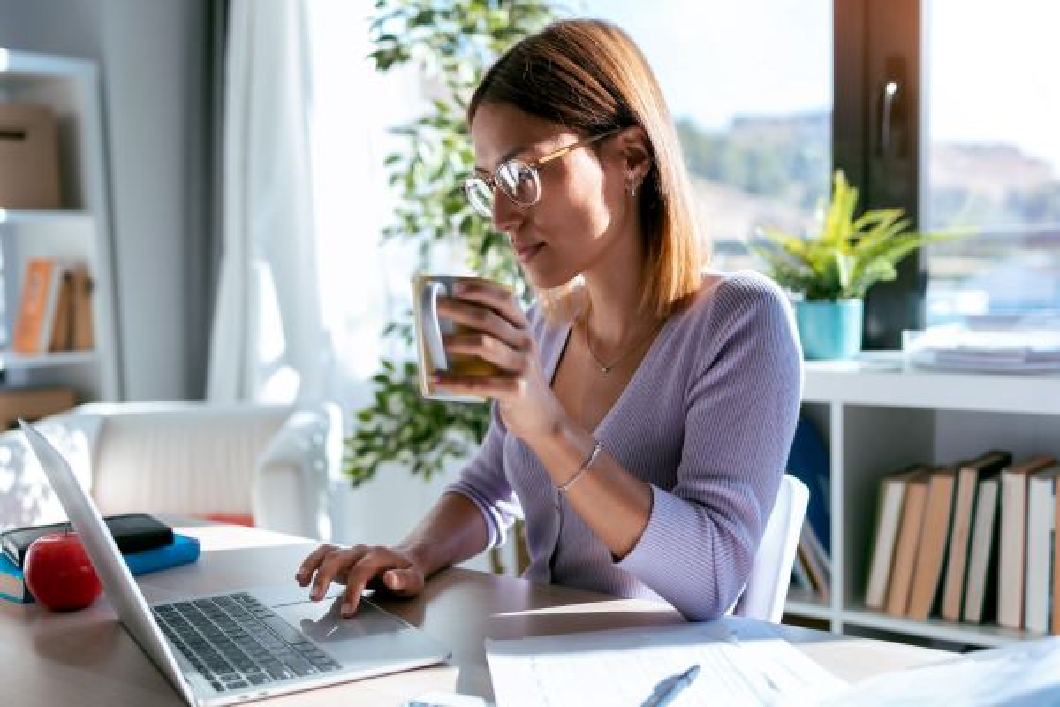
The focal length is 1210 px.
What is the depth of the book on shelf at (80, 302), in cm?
361.9
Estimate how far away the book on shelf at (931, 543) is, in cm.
233.8
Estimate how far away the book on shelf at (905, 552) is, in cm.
236.7
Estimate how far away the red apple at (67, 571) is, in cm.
132.9
